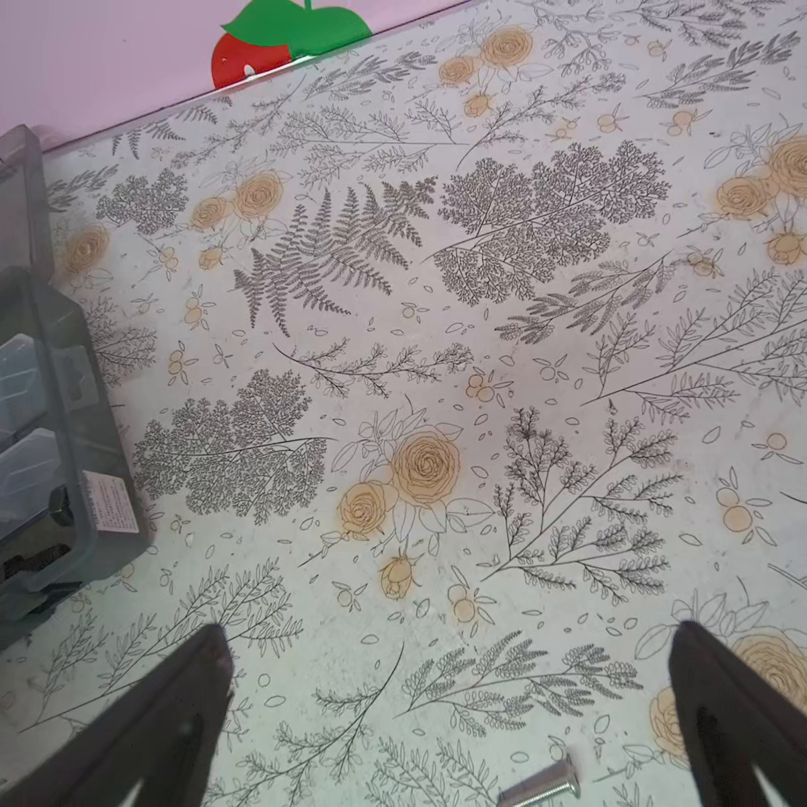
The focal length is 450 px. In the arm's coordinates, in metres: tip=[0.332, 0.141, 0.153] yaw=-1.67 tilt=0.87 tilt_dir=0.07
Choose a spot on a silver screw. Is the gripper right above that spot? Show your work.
Silver screw: at (554, 780)
Going straight down, the gripper lands at: (505, 620)
Offset right in the picture ~ 0.019 m
Offset up in the picture ~ -0.059 m
Picture right, in the arm's axes = (cos(yaw), sin(yaw)) = (cos(-1.67), sin(-1.67)) = (-0.099, -0.995)
Picture up, in the arm's axes = (-sin(yaw), cos(yaw)) = (0.995, -0.099)
Move = offset right * picture right + offset up * picture up = 0.019 * (-0.099, -0.995) + (-0.059) * (0.995, -0.099) = (-0.061, -0.013) m
New position = tip + move = (0.332, 0.141) + (-0.061, -0.013) = (0.271, 0.128) m
Distance to move = sqrt((-0.061)**2 + (-0.013)**2) = 0.062 m
Lined up (within 0.02 m)? 0.062 >= 0.02, so no
